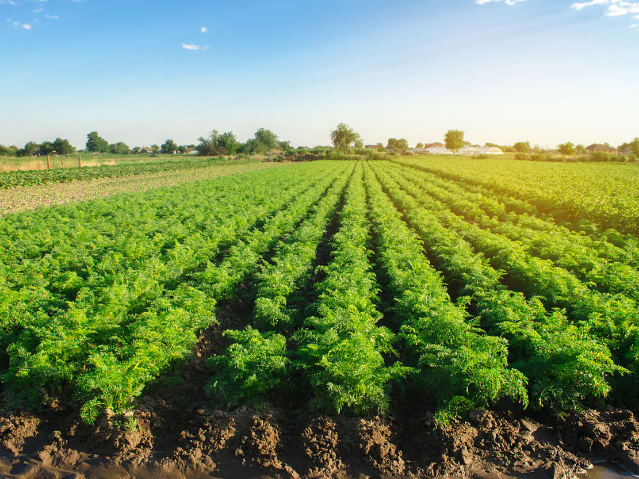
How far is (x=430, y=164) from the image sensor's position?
5533cm

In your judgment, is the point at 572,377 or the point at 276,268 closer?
the point at 572,377

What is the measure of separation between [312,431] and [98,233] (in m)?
11.1

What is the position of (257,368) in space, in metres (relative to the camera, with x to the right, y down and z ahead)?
(-0.87, 1.83, 5.17)

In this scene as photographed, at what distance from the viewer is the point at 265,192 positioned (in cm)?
2414

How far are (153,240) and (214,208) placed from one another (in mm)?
6475

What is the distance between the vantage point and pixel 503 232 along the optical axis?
45.6 ft

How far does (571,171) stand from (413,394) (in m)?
47.3

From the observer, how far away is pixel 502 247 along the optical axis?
35.1ft

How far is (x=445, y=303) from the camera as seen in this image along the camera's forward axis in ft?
22.6

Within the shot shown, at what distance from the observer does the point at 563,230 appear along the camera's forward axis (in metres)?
13.4

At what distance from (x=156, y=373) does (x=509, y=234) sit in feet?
41.2

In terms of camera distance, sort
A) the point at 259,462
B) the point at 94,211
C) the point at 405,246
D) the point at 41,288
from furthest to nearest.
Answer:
the point at 94,211
the point at 405,246
the point at 41,288
the point at 259,462

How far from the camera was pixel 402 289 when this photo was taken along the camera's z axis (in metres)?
7.91

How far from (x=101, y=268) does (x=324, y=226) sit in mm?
8822

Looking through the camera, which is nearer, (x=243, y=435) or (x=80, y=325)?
(x=243, y=435)

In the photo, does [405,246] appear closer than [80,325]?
No

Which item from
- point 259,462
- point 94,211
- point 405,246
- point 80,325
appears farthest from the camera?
point 94,211

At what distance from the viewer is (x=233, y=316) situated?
8117mm

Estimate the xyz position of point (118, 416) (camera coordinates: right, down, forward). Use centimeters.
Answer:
(-264, 232, 477)

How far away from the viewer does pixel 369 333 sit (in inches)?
231

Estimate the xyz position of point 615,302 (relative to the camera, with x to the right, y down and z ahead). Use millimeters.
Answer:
(5289, 1121, 6655)

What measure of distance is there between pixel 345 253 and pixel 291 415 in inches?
209
